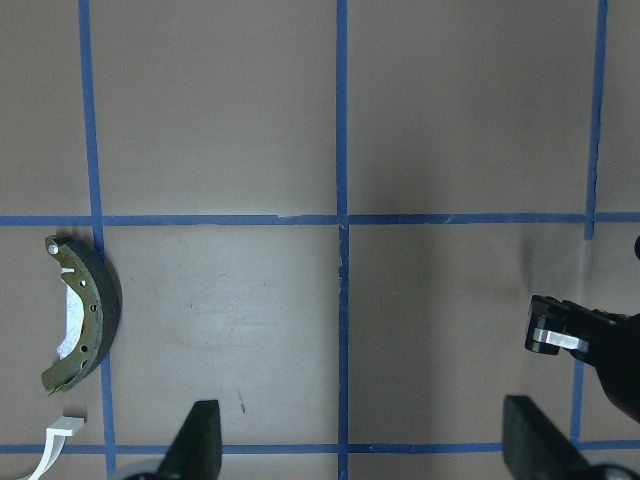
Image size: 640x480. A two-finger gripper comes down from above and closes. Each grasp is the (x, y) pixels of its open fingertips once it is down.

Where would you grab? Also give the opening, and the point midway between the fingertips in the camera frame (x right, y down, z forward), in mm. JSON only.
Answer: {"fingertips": [[59, 312], [126, 319]], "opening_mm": 66, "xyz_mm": [-227, 73, 457]}

